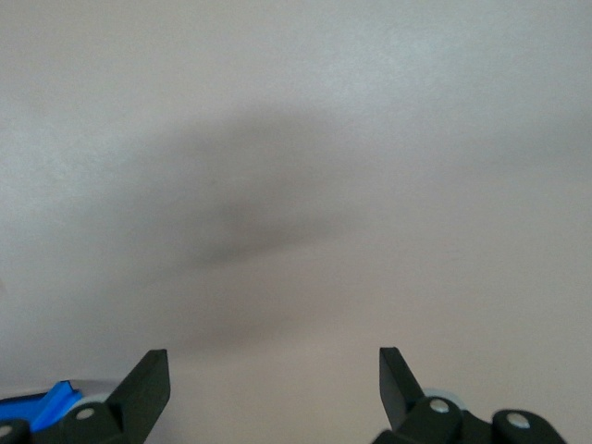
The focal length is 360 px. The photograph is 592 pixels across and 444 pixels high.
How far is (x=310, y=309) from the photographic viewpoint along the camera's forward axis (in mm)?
445

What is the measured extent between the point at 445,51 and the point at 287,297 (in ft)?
1.042

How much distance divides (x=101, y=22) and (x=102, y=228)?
218 millimetres

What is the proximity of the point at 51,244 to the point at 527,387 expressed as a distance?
63.5cm

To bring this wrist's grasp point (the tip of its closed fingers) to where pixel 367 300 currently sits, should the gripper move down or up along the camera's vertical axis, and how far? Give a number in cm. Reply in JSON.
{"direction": "down", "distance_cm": 3.4}

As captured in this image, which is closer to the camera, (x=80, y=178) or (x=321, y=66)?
(x=321, y=66)

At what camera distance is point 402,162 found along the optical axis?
1.261 feet

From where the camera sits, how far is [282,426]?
507 millimetres

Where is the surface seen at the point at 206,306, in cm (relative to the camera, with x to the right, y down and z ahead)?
(-11.4, 10.4, 44.8)

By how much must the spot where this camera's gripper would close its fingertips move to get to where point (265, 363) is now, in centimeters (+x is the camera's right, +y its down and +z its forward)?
(-3.3, 12.5, 30.9)

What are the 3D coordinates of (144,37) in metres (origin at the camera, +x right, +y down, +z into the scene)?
(-0.152, -0.185, 0.352)

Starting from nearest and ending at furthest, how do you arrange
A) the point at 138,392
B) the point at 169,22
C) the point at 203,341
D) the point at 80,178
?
the point at 138,392 < the point at 169,22 < the point at 80,178 < the point at 203,341

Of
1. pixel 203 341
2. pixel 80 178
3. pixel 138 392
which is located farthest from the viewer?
pixel 203 341

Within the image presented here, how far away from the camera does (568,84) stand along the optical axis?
13.93 inches

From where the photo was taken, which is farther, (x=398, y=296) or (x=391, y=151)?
(x=398, y=296)

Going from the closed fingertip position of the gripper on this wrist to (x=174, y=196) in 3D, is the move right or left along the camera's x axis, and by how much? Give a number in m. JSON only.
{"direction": "left", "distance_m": 0.129}

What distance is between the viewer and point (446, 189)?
15.42 inches

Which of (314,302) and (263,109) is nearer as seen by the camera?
(263,109)

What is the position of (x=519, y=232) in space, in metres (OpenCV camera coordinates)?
(0.252, 0.010, 0.405)

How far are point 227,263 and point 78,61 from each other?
26.3 centimetres

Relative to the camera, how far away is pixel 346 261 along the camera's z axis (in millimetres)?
423

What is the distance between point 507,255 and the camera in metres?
0.414

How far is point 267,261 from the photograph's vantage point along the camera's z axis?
0.426 metres

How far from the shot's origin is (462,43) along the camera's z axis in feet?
1.133

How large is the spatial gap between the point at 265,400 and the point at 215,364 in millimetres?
87

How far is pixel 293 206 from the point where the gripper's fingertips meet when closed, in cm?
25.3

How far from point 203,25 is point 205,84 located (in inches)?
2.15
